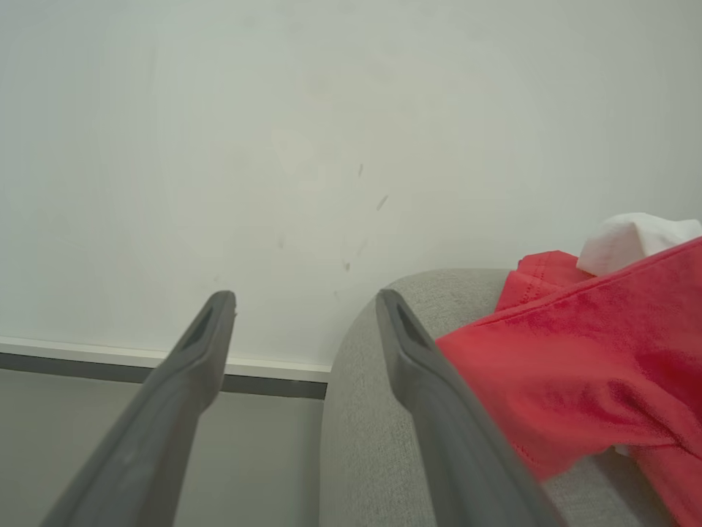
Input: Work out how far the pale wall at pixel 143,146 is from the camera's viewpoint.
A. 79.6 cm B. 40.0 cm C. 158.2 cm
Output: B
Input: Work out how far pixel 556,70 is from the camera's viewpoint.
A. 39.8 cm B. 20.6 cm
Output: A
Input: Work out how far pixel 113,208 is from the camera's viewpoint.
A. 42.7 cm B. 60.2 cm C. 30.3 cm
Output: A
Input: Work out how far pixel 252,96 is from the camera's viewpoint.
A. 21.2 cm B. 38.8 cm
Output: B
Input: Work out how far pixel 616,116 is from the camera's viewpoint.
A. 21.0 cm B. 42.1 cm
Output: B
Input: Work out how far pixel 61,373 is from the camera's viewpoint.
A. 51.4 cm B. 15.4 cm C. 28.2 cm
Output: A
